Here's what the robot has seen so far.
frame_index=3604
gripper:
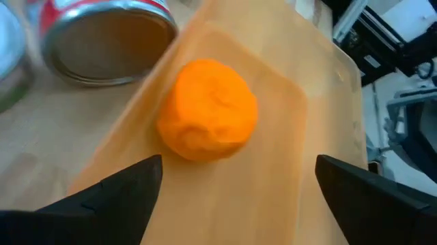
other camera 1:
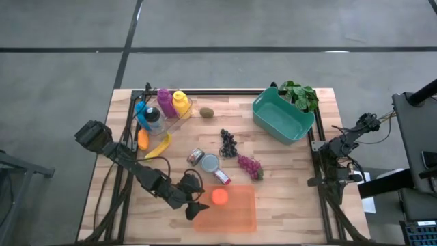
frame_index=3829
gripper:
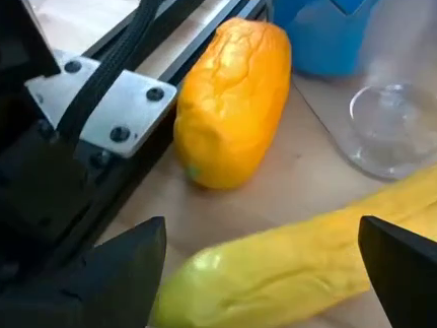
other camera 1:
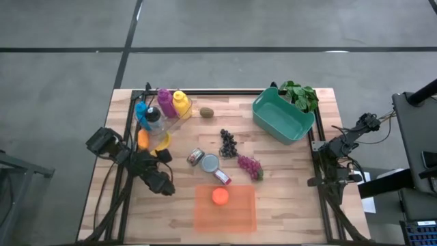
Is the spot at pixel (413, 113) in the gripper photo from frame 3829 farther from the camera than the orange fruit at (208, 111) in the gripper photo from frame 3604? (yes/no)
Yes
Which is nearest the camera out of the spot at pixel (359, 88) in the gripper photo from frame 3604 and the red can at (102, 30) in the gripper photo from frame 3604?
The red can at (102, 30) in the gripper photo from frame 3604
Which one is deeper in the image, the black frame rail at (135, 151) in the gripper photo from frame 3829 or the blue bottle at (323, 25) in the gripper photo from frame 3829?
The blue bottle
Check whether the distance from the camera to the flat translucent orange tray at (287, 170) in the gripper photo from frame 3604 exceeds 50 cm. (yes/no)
No
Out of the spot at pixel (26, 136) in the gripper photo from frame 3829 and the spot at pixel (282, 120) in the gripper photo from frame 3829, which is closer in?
The spot at pixel (26, 136) in the gripper photo from frame 3829
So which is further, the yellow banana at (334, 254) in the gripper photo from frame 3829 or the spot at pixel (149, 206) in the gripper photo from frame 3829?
The spot at pixel (149, 206) in the gripper photo from frame 3829
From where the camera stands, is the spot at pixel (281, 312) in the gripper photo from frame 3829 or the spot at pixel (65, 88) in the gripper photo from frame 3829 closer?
The spot at pixel (281, 312) in the gripper photo from frame 3829
